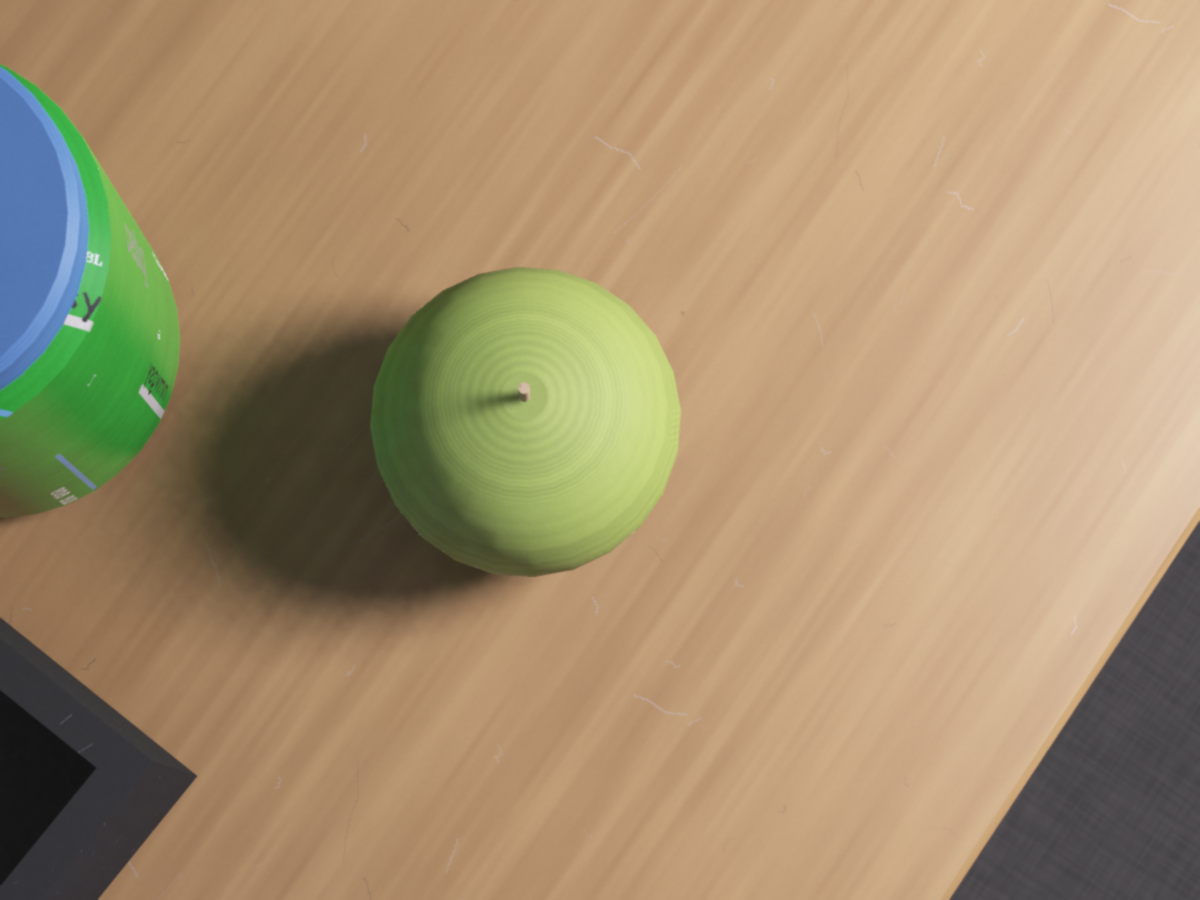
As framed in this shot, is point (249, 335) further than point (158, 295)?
Yes

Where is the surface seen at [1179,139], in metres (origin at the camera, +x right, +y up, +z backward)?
(0.145, 0.077, -0.688)

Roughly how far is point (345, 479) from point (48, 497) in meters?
0.072

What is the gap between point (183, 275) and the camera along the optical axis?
678 mm

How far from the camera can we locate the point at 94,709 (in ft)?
1.973

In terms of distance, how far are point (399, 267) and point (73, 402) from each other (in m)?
0.118

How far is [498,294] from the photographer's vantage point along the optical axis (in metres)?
0.620

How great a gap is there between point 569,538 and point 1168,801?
88.7cm

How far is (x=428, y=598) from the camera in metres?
0.666

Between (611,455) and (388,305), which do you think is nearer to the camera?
(611,455)

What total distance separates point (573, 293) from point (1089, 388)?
13.9 centimetres

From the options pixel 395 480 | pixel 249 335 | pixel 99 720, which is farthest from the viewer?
pixel 249 335

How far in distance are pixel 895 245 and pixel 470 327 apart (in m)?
0.125

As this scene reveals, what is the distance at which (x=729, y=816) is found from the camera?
659 millimetres

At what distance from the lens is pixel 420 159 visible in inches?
26.92

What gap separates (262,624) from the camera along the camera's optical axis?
66.5cm

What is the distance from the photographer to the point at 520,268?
24.89 inches

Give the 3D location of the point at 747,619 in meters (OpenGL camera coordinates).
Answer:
(0.036, -0.041, -0.667)

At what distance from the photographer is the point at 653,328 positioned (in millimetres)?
678

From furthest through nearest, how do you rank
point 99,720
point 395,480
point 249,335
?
1. point 249,335
2. point 395,480
3. point 99,720

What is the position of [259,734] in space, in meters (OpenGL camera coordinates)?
(-0.082, -0.068, -0.661)

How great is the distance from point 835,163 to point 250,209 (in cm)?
14.5
